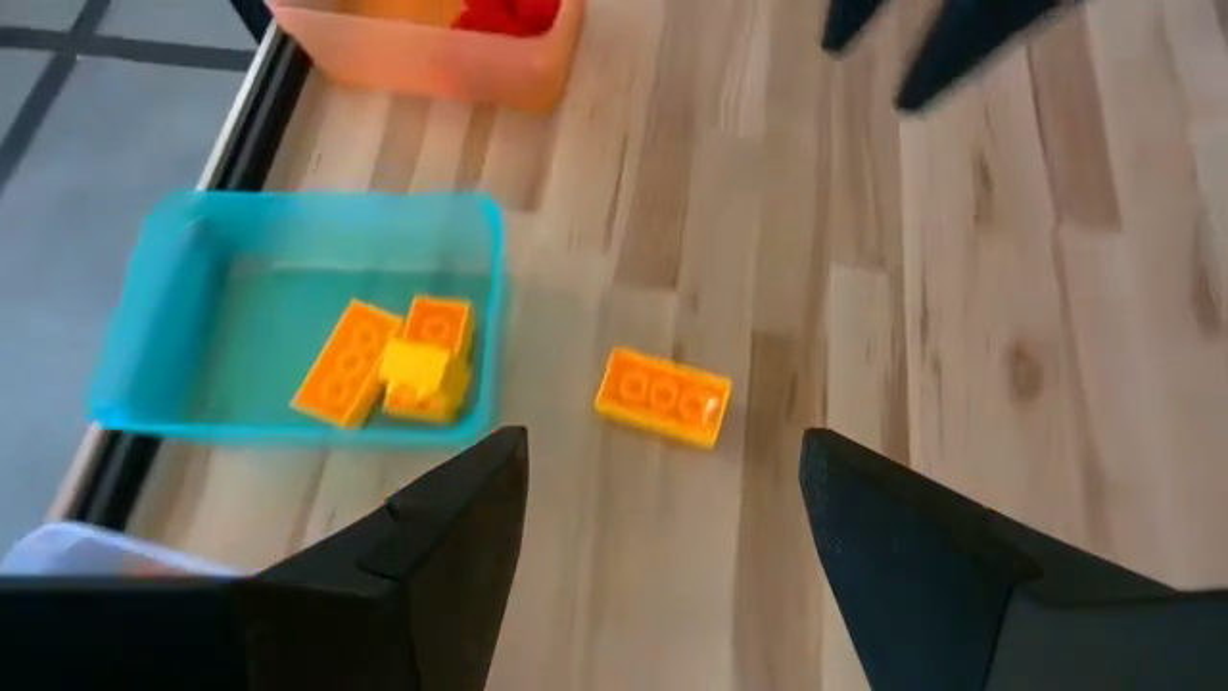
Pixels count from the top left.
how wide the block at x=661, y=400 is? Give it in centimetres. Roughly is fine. 4 cm.
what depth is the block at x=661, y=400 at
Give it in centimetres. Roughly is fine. 33 cm.
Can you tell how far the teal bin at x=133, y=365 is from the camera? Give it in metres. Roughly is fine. 0.30 m.
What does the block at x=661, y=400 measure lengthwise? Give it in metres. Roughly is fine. 0.07 m.
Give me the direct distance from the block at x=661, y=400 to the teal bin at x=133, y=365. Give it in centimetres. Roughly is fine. 26 cm.
